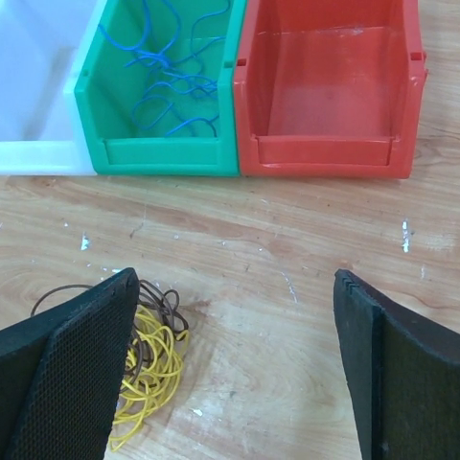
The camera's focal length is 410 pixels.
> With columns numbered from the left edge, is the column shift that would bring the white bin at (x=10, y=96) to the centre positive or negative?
Positive
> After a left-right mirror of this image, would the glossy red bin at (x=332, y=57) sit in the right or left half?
Left
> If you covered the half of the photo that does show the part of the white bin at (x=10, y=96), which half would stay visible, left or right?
Right
